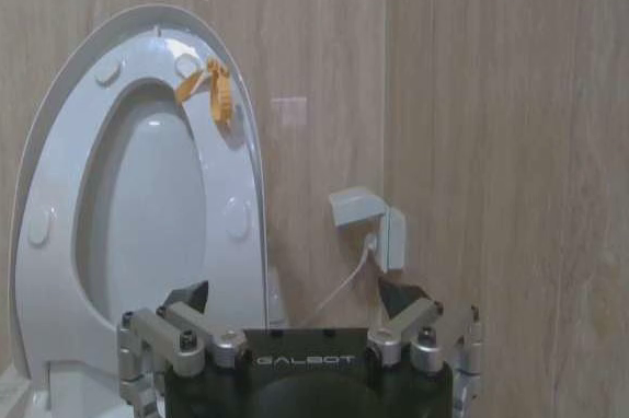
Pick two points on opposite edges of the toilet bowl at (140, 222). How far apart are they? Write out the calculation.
Physical size: about 38.0 cm
Edge pixels: (12, 222), (264, 222)
Size in the image = 264 - 12 = 252 px
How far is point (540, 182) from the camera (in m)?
0.385
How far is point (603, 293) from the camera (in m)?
0.314
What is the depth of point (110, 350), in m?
0.540
